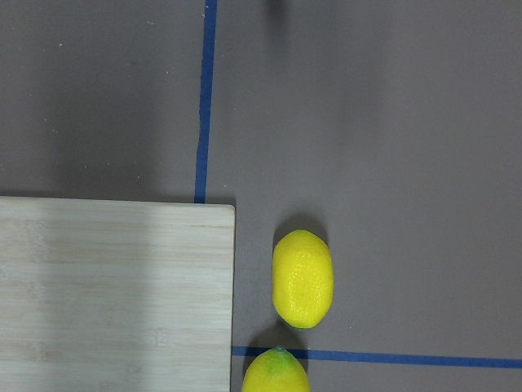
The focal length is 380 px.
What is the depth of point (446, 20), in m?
0.325
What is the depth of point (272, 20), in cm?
32.1
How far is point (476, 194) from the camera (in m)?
0.346
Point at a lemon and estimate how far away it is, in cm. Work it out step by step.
Location: (274, 371)
Opposite edges: (247, 369), (303, 369)
Apparent span = 303 - 247 = 56 px
Actual span ≈ 5.0 cm
Distance = focal length × actual span / apparent span = 380 × 5.0 / 56 = 33.9 cm
